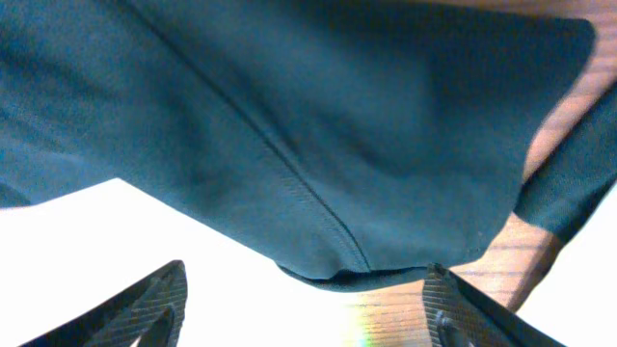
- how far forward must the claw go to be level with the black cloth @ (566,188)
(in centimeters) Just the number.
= 5.4
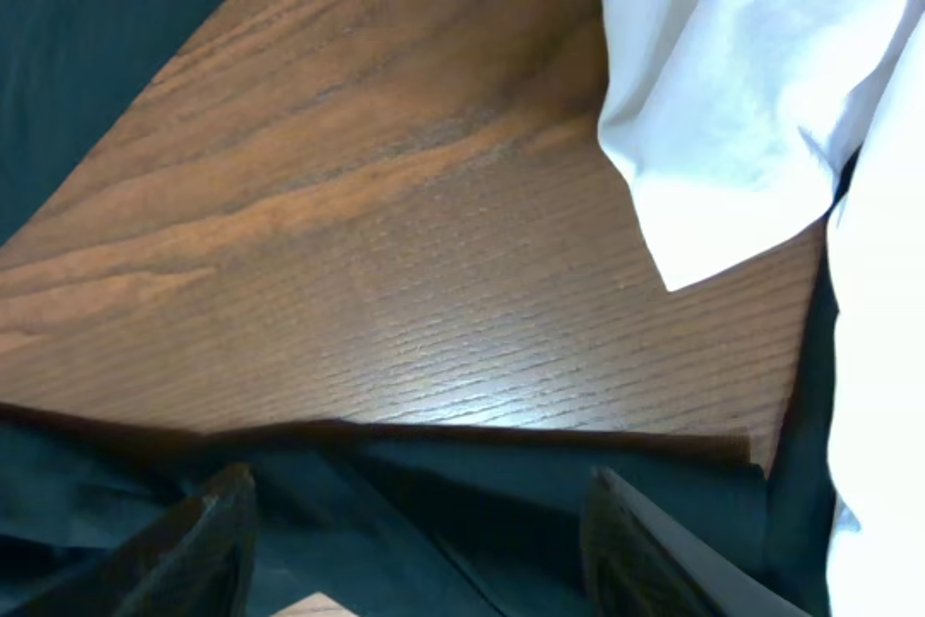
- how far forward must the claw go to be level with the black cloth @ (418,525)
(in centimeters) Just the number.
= 9.6
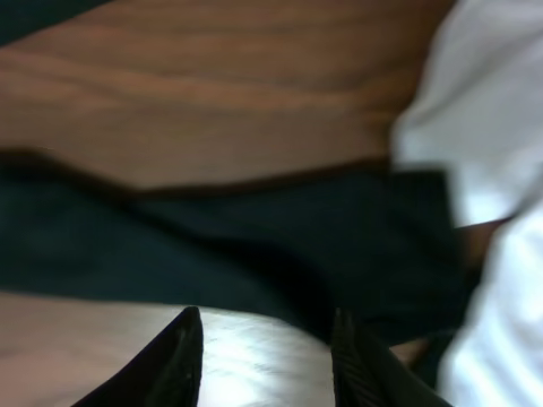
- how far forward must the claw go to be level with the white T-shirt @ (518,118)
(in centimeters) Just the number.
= 10.9
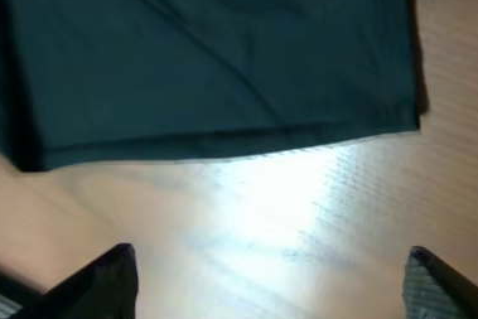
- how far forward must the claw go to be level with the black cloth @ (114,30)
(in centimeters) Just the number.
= 12.0
